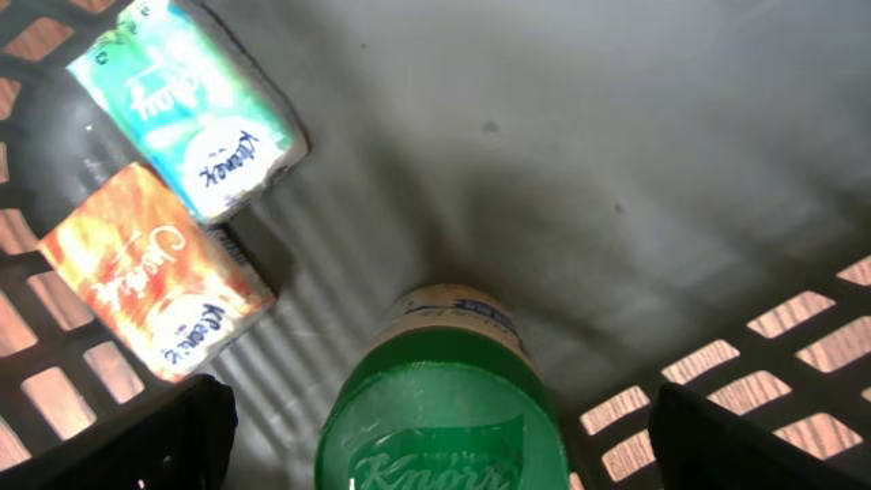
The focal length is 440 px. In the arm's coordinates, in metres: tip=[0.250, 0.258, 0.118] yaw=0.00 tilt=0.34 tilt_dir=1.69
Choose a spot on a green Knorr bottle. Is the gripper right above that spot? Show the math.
Green Knorr bottle: pixel (442, 419)
Going straight down, the gripper lands at: (434, 393)
Error right in the image: about 0.002 m
Error up in the image: about -0.005 m
Image right, in the arm's axes = (cos(yaw), sin(yaw)) = (cos(0.00), sin(0.00)) = (1.000, 0.000)
Image up, in the arm's axes = (-sin(yaw), cos(yaw)) = (0.000, 1.000)
Move = error right * image right + error up * image up = 0.002 * (1.000, 0.000) + (-0.005) * (0.000, 1.000) = (0.002, -0.005) m
Target = tip + move = (0.250, 0.258) + (0.002, -0.005) = (0.252, 0.253) m
Length of the move = sqrt(0.002^2 + (-0.005)^2) = 0.005 m
Lined up (within 0.02 m)? 0.005 < 0.02, so yes
